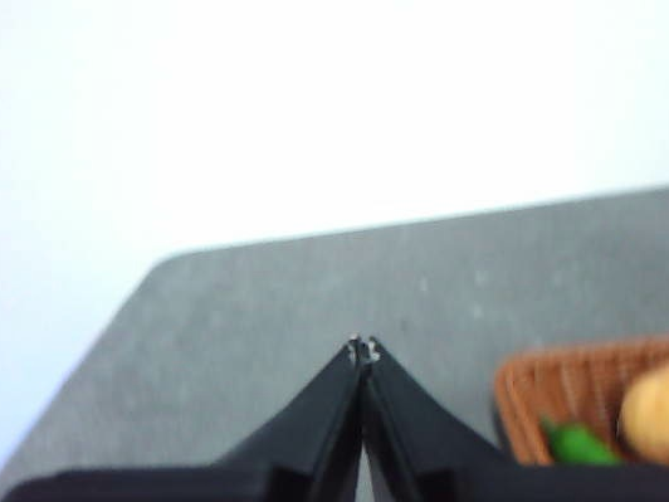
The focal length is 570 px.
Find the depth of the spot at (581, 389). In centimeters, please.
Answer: 39.6 cm
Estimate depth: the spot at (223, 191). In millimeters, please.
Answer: 791 mm
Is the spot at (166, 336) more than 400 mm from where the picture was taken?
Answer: yes
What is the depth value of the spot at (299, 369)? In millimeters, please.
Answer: 540 mm
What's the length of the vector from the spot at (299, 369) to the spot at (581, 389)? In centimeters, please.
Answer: 25.1 cm
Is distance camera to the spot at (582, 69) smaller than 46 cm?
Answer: no
